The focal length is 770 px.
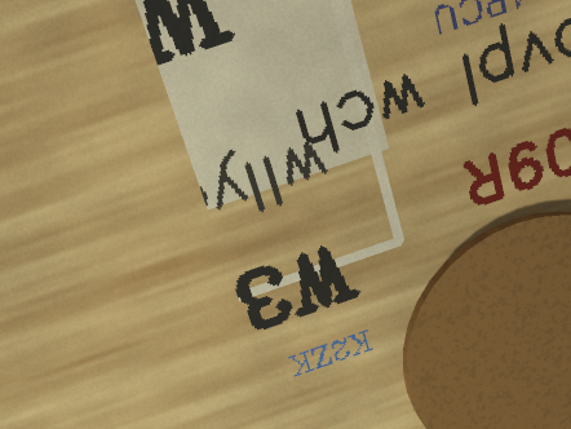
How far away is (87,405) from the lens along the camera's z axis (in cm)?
25.0

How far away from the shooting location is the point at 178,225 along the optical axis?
23.8 centimetres

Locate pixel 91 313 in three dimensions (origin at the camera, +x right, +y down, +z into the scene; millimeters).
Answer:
(-61, 31, 241)

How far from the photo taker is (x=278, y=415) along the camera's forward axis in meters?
0.264

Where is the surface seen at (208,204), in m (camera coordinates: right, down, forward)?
(-0.024, -0.003, 0.237)

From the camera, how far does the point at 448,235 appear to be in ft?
0.837

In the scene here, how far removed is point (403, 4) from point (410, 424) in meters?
0.143

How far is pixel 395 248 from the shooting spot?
25.3cm

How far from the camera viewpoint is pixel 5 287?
23.4cm

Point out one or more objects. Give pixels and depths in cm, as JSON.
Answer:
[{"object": "coaster", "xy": [536, 341], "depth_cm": 26.9}]

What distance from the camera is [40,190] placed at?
0.227 meters

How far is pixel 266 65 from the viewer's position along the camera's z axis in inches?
8.96
